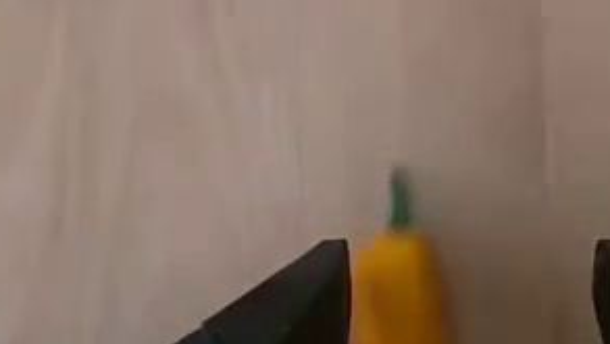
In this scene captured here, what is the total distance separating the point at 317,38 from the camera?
0.13 metres

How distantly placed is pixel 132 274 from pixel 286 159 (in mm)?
36

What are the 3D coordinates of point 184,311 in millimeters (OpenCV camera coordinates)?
(-22, 26, 130)

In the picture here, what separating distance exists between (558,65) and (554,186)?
0.02 meters

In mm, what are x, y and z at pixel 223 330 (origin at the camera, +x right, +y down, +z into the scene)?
(-9, 17, 77)

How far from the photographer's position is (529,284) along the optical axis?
0.12 meters

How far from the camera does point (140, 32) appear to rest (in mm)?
138

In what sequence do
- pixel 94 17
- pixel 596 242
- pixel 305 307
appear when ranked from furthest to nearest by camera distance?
1. pixel 94 17
2. pixel 596 242
3. pixel 305 307

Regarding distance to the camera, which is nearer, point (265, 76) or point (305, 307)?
point (305, 307)

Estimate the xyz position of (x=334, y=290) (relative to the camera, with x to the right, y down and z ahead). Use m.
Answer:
(0.004, 0.016, 0.091)

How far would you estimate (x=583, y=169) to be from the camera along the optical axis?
0.393 feet

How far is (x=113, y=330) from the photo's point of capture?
13.2 cm

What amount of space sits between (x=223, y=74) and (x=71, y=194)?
0.04 m

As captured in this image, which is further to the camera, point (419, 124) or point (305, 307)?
point (419, 124)

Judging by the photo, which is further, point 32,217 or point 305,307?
point 32,217

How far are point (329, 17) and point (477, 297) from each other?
0.06m

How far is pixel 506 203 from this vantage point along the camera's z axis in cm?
12.2

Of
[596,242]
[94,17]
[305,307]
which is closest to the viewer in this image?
[305,307]

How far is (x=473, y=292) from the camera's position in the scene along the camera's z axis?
0.12 metres

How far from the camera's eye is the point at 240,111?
0.435 feet

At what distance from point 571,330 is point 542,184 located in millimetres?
27

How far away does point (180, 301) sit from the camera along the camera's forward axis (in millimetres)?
131

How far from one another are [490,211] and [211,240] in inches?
2.06
